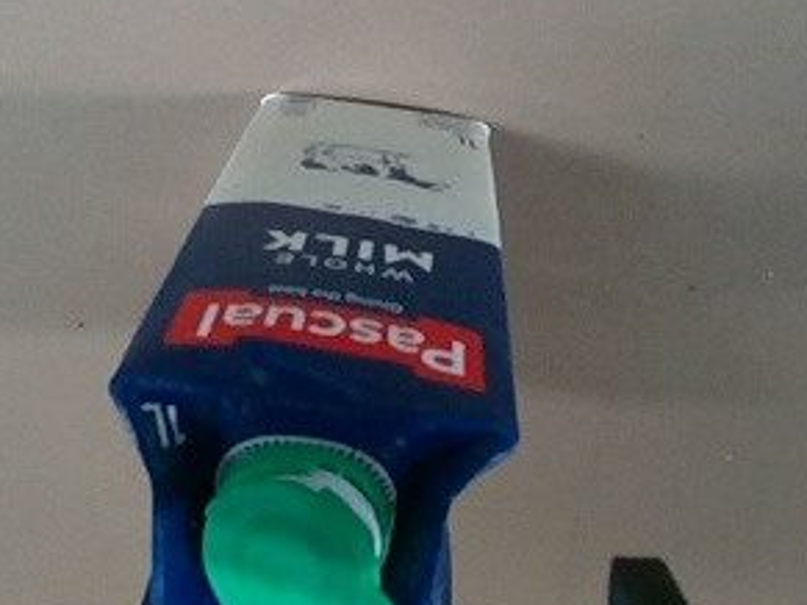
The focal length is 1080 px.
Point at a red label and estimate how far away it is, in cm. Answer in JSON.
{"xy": [442, 351], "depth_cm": 19.5}
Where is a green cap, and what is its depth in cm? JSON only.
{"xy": [300, 517], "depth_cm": 16.5}
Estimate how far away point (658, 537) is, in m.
0.40
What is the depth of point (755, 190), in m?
0.35
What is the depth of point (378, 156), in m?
0.29
